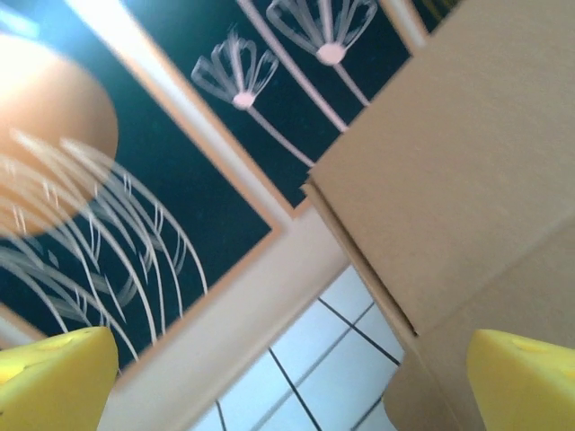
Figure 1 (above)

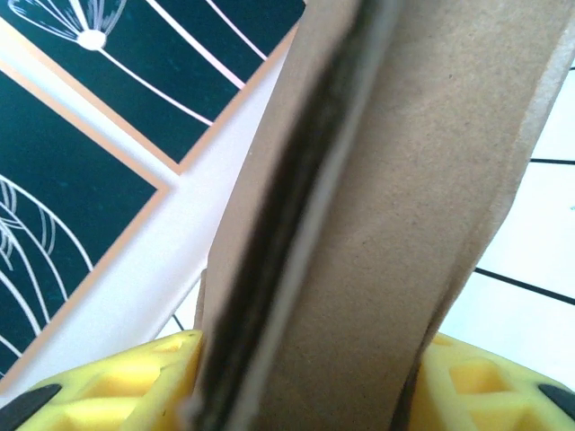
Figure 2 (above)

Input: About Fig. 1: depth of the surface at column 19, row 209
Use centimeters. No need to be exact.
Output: 42 centimeters
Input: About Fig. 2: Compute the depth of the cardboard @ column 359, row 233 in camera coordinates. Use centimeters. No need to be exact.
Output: 7 centimeters
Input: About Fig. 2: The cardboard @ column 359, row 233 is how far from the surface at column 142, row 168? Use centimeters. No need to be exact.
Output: 44 centimeters
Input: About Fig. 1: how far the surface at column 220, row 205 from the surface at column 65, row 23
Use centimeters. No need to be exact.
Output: 28 centimeters
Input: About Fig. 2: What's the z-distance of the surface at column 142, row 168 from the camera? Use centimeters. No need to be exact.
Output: 46 centimeters
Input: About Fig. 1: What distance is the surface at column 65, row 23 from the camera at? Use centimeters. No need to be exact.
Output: 41 centimeters
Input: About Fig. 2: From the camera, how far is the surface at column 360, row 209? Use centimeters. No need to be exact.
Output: 7 centimeters
